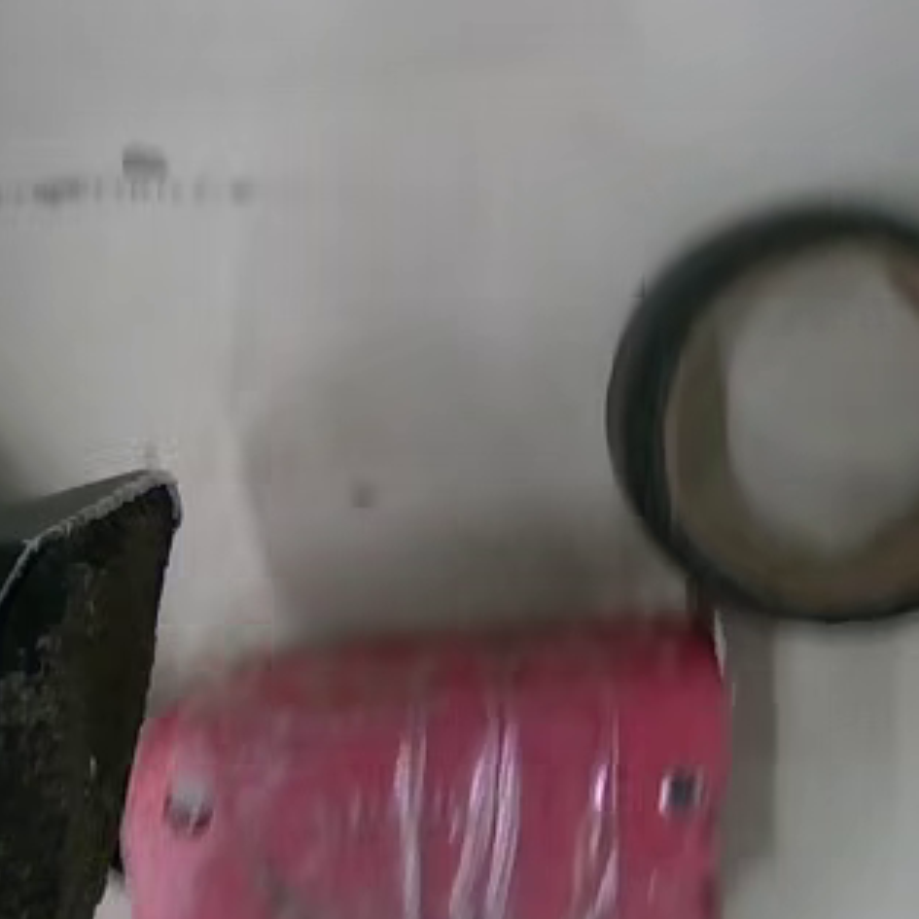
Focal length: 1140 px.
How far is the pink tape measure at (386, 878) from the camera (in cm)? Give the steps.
Real span ≈ 5.5 cm
Edges: (126, 878), (713, 878)
Span in the image = 713 - 126 = 587 px
Depth = focal length · real span / span in the image = 1140 · 5.5 / 587 = 10.7 cm
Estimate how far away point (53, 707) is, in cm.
7.4
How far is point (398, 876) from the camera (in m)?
0.10
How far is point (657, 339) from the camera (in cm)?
11.2
